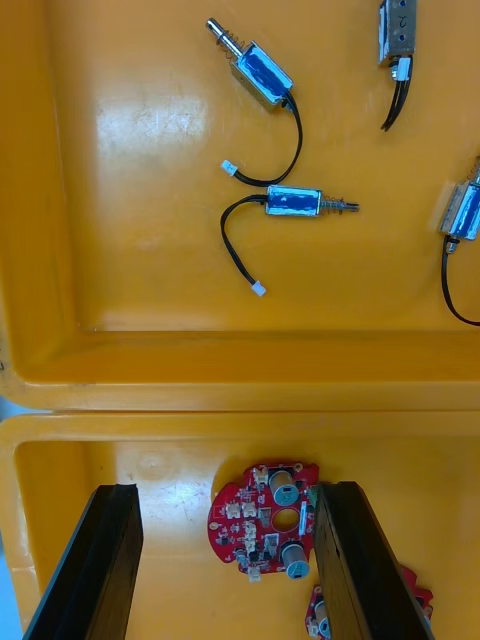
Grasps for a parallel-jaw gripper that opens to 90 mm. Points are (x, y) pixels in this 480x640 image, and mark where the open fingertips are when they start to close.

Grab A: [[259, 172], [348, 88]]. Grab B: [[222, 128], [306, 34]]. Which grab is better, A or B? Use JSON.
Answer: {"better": "B", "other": "misses"}

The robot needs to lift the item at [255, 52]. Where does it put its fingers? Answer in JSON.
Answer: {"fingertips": [[228, 100], [278, 42]]}

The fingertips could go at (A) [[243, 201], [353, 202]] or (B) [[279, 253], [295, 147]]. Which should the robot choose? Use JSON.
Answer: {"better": "B", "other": "slips"}

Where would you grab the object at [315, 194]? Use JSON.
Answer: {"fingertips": [[295, 235], [299, 168]]}

